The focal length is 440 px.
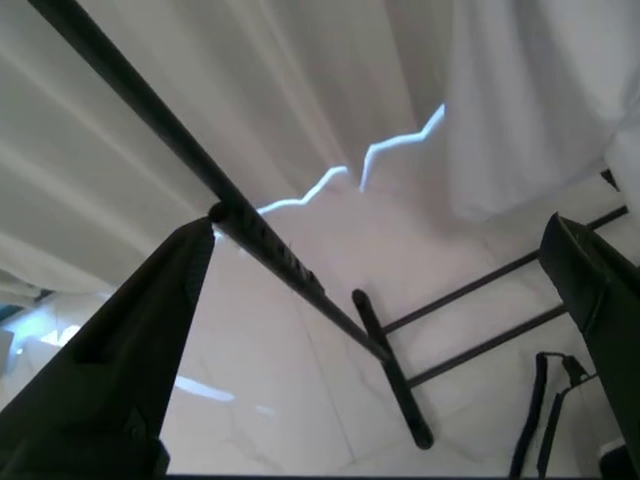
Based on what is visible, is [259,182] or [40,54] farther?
[259,182]

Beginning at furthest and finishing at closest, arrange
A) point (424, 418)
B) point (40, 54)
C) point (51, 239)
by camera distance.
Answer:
point (51, 239)
point (424, 418)
point (40, 54)

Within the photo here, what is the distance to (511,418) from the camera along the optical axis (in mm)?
894

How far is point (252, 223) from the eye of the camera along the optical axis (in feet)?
1.525

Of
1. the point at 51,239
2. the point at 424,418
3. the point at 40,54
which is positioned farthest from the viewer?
the point at 51,239

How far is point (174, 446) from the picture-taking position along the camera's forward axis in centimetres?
113.3

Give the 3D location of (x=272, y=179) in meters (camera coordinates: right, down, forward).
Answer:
(-0.136, -0.178, 1.284)

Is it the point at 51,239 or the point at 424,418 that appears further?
the point at 51,239

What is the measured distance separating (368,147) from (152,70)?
0.627 metres

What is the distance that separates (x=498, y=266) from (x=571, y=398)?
1.084ft

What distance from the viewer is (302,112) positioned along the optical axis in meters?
1.138

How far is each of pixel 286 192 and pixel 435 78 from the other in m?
0.541

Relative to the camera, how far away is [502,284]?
1.025 meters

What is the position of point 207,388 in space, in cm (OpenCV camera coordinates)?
(-30.0, 39.9, 118.1)

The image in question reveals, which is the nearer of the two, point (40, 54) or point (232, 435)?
point (40, 54)

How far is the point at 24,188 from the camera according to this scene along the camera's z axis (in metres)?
1.056

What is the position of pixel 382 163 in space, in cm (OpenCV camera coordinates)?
(19.0, -23.3, 131.5)

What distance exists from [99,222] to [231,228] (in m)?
0.937

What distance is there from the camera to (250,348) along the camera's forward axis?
1.190 metres

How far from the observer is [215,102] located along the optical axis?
1032 mm

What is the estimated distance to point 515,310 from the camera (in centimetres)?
98.7

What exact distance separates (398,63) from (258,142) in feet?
1.355

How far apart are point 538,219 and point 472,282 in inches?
9.13
